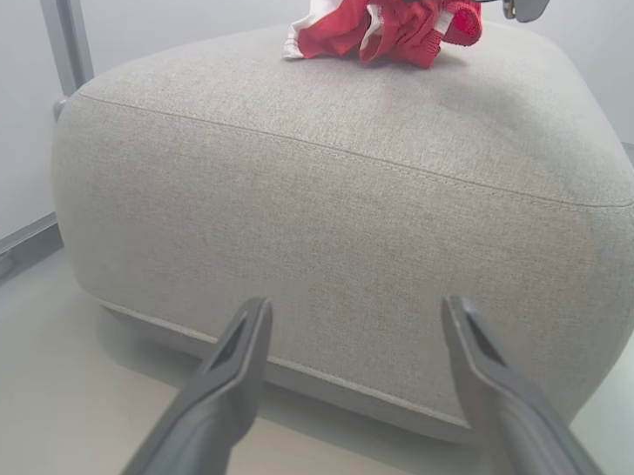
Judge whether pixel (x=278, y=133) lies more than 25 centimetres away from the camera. yes
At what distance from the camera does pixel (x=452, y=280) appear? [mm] 288 millimetres
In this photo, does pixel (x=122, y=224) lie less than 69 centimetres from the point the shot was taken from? yes
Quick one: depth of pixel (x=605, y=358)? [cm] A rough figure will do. 29 centimetres
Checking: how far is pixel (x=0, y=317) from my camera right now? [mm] 590 millimetres
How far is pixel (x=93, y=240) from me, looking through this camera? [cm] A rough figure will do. 42 centimetres
